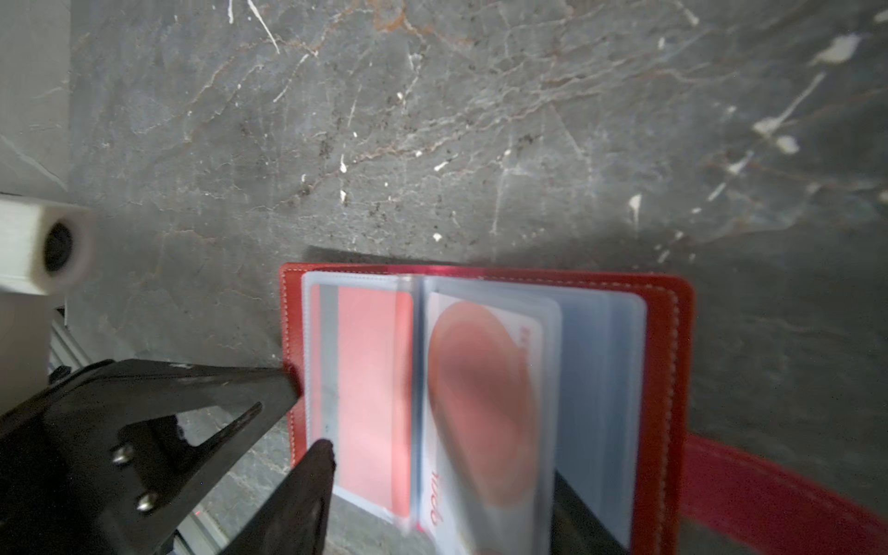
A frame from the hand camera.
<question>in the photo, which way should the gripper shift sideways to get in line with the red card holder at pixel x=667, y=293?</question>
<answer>right</answer>
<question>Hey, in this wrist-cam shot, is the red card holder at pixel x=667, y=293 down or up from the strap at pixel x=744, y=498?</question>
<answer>up</answer>
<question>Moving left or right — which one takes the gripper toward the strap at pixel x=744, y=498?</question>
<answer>right</answer>
